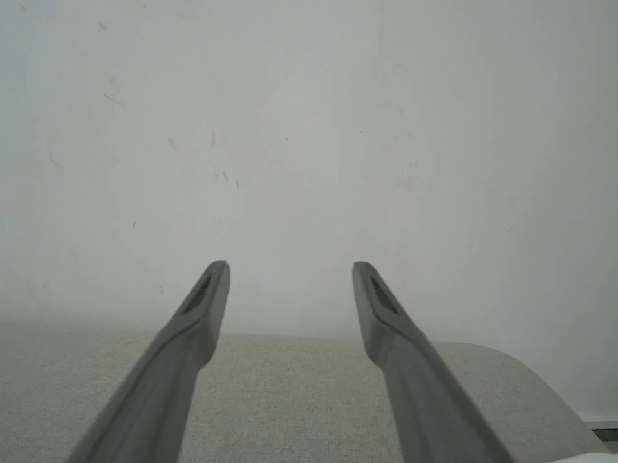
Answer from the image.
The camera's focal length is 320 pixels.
Prompt: Camera-wise, the spot at pixel <78, 251> or the spot at pixel <58, 70>, which is closer?
Response: the spot at pixel <58, 70>

Prompt: What's the depth of the spot at pixel <617, 24> in this frame (inches)? No need to be exact.
Response: roughly 16 inches

Prompt: How far is the spot at pixel <221, 49> from where the picture was taken (inches)? No need to be exact.
Response: roughly 17 inches

Prompt: Estimate the distance between the camera and the spot at pixel <250, 69>. (Unit: inches) No need to be exact.
Response: roughly 17 inches

Prompt: what is distance of the spot at pixel <165, 244> to the camera
(Unit: inches) No need to be exact.
Response: roughly 21 inches

Prompt: Where along the depth axis is the spot at pixel <146, 217>, counting from the camera (inches)? No need to be exact.
Response: roughly 20 inches

